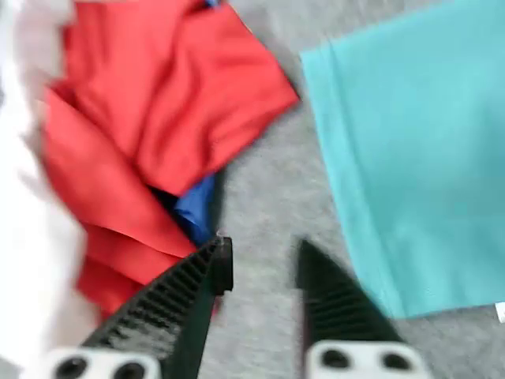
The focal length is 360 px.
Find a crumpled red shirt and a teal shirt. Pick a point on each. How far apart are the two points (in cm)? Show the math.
Crumpled red shirt: pixel (158, 118), depth ~ 22.0 cm
Teal shirt: pixel (418, 151), depth ~ 19.5 cm
Difference in the image plane ~ 14.8 cm
Depth difference = 22.0 - 19.5 = 2.5 cm
Straight-line distance = sqrt(difference in the image plane**2 + depth difference**2) = sqrt(14.8**2 + 2.5**2) = 15.0 cm
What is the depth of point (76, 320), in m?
0.22
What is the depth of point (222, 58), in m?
0.22
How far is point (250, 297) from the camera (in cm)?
22.6
